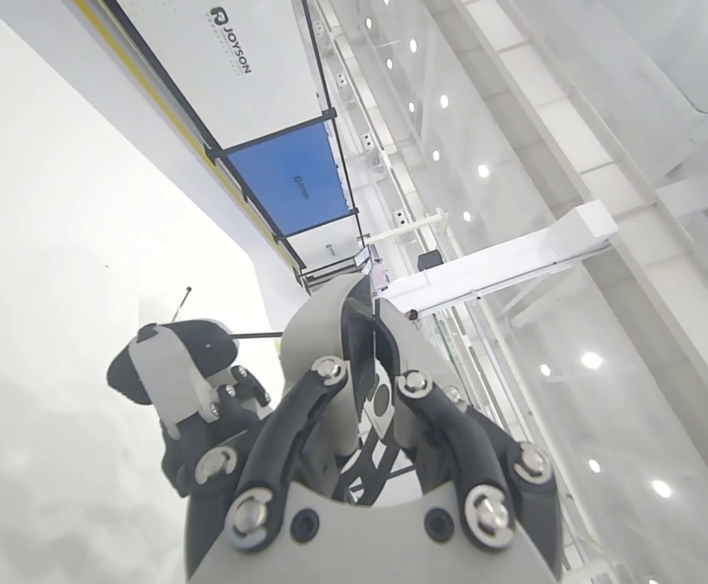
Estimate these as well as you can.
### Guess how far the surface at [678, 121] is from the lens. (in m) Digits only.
2.24

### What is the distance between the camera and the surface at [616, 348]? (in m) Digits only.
3.04

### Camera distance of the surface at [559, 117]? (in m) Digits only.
2.85

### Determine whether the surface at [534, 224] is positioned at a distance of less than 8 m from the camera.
Yes.

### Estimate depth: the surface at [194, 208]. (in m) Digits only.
0.55

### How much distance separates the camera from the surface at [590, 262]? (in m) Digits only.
3.12

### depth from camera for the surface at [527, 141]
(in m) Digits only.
3.45

